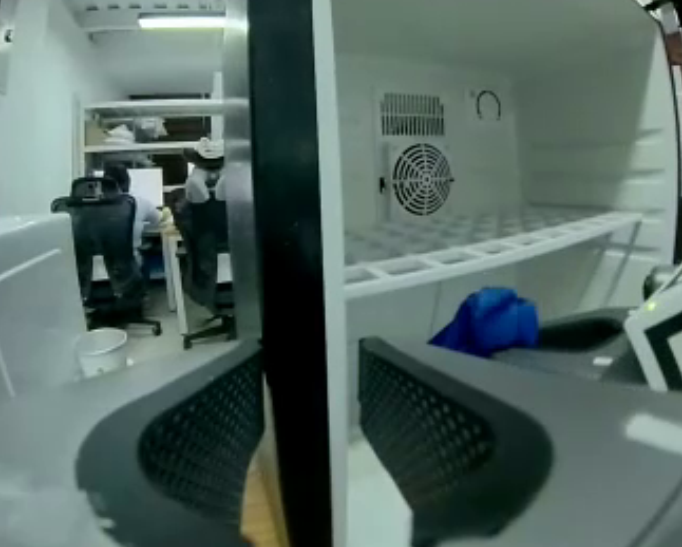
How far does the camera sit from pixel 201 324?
2379 millimetres

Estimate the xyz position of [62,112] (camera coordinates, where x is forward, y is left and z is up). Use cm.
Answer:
(194.2, 246.7, 125.3)

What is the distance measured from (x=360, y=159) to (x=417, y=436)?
28.2cm

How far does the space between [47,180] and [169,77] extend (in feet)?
6.553

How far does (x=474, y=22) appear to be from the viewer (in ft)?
0.698

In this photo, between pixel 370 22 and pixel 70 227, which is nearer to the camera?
pixel 370 22

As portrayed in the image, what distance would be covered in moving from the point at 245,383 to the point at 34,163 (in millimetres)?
2549

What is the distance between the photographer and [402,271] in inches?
6.96

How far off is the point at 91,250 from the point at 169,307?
1066 millimetres

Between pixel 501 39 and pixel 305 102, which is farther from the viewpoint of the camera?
pixel 501 39

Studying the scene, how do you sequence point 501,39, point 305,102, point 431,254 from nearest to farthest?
1. point 305,102
2. point 431,254
3. point 501,39

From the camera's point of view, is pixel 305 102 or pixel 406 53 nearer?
pixel 305 102

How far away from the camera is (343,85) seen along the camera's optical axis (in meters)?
0.288

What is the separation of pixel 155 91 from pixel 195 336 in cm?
294.4

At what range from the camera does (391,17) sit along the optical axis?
0.667 feet

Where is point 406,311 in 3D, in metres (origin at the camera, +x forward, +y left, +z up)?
(0.397, -0.079, -0.047)

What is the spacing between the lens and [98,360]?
1.195ft

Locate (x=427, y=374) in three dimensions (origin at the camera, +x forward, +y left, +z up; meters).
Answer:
(0.082, -0.022, -0.026)

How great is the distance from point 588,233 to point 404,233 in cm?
15.7

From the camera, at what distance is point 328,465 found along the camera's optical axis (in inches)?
5.02

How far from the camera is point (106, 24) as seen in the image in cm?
206.0

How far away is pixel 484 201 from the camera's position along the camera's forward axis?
39.4cm

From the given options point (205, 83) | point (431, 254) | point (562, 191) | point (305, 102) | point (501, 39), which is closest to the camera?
point (305, 102)
